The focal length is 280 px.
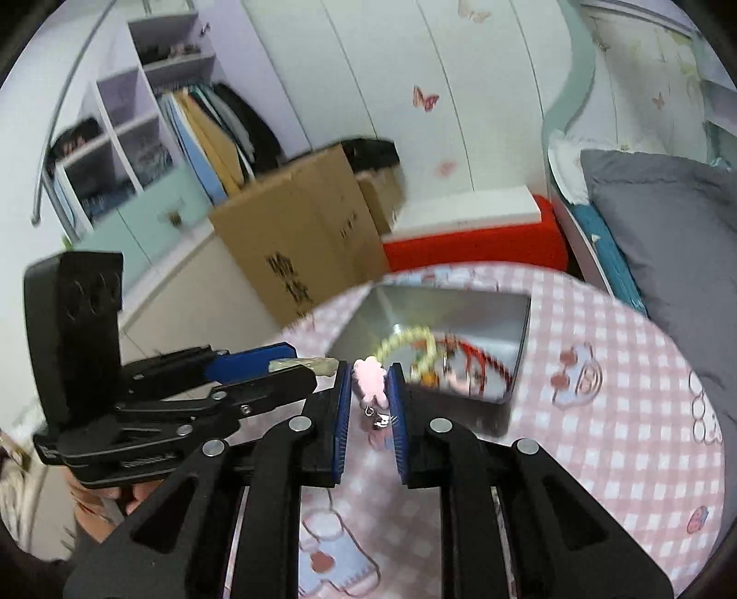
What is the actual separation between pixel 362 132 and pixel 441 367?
1280 mm

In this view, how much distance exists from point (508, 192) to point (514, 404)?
1.206m

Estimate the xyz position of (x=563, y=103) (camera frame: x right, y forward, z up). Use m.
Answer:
(0.832, 0.773, 0.833)

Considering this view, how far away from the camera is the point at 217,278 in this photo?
940mm

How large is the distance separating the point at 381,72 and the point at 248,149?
27.07 inches

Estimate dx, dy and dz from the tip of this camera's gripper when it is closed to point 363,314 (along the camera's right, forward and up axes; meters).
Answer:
(-0.005, 0.126, 0.024)

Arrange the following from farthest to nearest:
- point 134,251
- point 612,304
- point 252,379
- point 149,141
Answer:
point 149,141, point 134,251, point 612,304, point 252,379

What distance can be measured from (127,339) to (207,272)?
38.7 cm

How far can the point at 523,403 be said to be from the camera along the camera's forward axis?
192 mm

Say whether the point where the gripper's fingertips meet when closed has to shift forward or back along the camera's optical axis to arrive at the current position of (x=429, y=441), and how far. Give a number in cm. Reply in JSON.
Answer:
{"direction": "back", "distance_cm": 5.5}

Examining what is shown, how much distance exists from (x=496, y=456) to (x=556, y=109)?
137.0 centimetres

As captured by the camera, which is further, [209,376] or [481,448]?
[209,376]

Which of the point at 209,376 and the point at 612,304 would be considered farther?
the point at 612,304

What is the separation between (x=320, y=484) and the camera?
6.4 centimetres

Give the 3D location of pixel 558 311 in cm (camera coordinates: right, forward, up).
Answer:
(19.1, 23.9, -1.2)

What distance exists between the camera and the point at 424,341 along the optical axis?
0.271 metres

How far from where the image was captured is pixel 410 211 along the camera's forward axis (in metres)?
1.283

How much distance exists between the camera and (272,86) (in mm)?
1038

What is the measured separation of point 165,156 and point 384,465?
126.9cm

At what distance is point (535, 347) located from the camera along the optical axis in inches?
8.86

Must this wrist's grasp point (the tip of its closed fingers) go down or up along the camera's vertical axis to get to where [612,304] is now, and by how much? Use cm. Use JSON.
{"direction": "up", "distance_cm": 3.1}

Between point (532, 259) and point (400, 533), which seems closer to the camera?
point (400, 533)

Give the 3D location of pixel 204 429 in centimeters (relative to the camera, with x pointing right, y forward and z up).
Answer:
(-6.4, 9.0, -5.1)

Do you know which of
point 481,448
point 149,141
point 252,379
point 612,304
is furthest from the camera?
point 149,141

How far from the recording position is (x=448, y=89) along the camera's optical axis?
93.9cm

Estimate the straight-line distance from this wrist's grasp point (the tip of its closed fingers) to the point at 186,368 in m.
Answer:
0.116

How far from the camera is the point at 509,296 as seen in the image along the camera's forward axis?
200 mm
